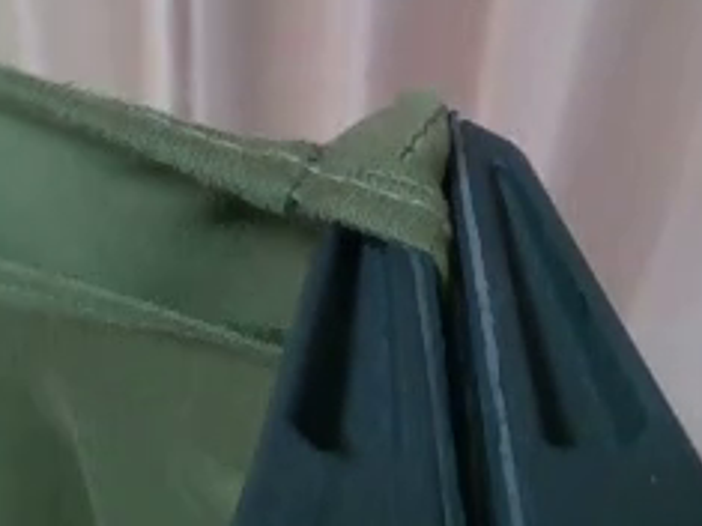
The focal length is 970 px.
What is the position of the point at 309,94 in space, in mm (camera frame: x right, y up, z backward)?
(-37, 155, -881)

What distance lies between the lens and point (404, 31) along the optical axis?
0.795m

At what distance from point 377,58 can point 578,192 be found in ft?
0.674

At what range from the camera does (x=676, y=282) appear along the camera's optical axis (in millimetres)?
836

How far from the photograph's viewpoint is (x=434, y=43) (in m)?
0.789

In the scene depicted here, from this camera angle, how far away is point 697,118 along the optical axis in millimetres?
731

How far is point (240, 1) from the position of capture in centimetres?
84.7

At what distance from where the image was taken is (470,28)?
767 millimetres

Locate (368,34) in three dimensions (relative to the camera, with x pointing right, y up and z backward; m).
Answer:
(0.016, 0.194, -0.812)

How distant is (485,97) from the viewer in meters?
0.802

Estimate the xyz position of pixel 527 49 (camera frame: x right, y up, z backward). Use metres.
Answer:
(0.141, 0.170, -0.757)

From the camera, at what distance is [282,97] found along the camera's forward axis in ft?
2.936

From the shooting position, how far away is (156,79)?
950mm
